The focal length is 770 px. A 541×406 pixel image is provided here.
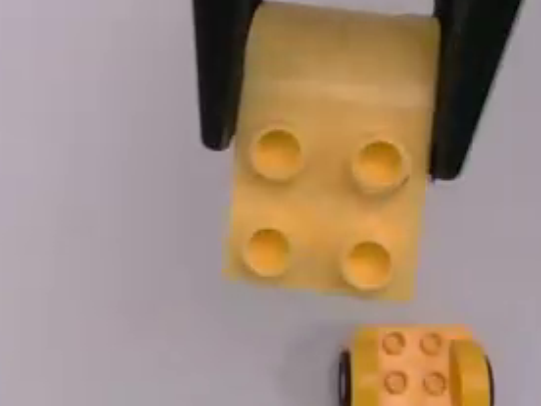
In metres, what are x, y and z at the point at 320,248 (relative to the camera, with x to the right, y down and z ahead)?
(0.008, 0.007, 0.126)

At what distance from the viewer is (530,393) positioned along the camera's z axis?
1.132ft

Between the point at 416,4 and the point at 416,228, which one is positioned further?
the point at 416,4

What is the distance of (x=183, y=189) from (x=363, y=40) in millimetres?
267

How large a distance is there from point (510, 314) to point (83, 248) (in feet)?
0.665

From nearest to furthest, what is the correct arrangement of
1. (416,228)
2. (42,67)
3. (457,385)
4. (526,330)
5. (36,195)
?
(416,228) → (457,385) → (526,330) → (36,195) → (42,67)

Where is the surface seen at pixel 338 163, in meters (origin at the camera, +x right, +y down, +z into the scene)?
(0.011, -0.006, 0.123)

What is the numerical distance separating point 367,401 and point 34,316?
156mm

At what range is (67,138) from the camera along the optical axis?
15.56 inches

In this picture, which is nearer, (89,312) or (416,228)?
(416,228)

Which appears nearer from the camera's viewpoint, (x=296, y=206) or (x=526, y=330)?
(x=296, y=206)

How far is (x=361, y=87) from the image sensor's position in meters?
0.122

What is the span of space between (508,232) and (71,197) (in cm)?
21.5

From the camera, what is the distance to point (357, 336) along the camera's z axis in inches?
13.22

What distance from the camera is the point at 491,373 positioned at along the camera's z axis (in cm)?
32.3

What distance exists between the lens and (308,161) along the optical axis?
0.405 feet

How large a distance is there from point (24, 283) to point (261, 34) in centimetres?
27.5

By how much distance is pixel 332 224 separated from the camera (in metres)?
0.125

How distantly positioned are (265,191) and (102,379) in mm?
248

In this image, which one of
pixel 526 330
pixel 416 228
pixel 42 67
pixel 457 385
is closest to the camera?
pixel 416 228

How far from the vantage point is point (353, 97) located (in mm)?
122

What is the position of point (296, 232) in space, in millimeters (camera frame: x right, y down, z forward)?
(4, 4, 125)

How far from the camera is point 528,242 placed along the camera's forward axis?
37.1 cm
